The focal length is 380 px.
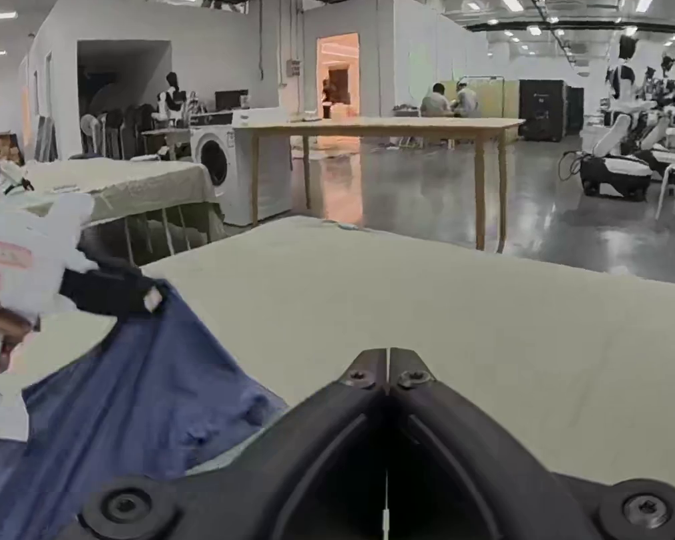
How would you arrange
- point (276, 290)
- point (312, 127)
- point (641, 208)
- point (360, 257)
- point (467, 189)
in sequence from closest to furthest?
point (276, 290) < point (360, 257) < point (312, 127) < point (641, 208) < point (467, 189)

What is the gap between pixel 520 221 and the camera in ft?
8.465

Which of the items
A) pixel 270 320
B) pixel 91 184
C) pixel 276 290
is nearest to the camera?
pixel 270 320

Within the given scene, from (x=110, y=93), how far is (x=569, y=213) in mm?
8046

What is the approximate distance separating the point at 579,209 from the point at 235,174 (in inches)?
109.30

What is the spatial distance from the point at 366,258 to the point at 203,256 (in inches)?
18.11

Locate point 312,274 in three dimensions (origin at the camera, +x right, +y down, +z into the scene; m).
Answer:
(-0.059, 0.010, 0.899)

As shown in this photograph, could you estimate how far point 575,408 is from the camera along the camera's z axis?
420 millimetres

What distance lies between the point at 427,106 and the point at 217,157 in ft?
14.929

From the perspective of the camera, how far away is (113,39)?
5189 mm

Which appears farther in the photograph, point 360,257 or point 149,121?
point 149,121

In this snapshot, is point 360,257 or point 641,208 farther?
point 641,208

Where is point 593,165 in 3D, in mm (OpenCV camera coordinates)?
(2313, -872, 2799)

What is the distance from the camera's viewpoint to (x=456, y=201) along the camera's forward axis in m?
3.359

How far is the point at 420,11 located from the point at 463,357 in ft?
26.382

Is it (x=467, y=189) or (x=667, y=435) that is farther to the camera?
(x=467, y=189)

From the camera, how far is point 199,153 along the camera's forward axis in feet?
9.097

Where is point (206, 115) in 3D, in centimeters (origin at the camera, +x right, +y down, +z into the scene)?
(-102.2, -111.8, 260.1)

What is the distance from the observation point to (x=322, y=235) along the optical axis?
115.0 centimetres

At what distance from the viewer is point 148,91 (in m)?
6.509

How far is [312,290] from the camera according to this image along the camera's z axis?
2.690 feet

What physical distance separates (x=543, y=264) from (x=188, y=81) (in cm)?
752.3

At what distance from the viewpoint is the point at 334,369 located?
1.869 feet
